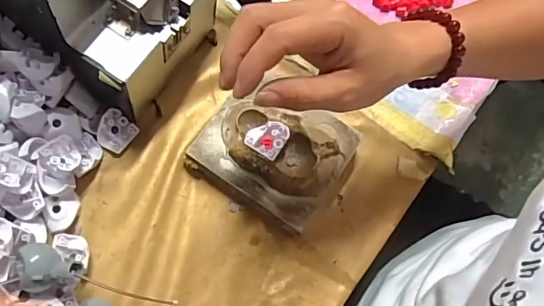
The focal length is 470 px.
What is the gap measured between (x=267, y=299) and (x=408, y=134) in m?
0.20

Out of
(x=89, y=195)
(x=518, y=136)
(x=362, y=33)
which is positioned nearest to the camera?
(x=362, y=33)

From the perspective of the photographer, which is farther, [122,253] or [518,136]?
[518,136]

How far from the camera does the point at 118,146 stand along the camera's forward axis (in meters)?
0.40

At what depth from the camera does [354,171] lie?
0.43 meters

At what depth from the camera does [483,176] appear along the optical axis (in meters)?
1.29

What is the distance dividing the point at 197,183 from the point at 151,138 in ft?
0.19

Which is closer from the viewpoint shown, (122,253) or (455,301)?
(455,301)

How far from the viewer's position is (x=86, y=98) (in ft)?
1.29

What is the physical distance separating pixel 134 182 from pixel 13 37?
153 mm

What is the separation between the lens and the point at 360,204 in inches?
16.73

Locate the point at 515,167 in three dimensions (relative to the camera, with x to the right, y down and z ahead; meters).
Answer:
(0.648, 0.045, 1.374)

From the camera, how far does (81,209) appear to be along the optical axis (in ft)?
1.26

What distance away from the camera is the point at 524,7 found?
35.1 centimetres

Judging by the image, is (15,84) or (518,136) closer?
(15,84)

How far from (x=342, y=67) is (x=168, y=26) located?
0.16 metres

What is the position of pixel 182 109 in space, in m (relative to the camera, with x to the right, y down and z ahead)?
(-0.083, -0.039, 0.427)

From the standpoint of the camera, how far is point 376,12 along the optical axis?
1.629 ft

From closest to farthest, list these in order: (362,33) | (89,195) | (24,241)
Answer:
(362,33), (24,241), (89,195)

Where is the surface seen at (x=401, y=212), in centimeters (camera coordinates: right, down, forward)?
(11.1, 5.3, 42.9)

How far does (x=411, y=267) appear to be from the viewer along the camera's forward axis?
0.42 m

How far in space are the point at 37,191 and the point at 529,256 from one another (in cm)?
33.3

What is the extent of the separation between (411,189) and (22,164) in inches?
13.04
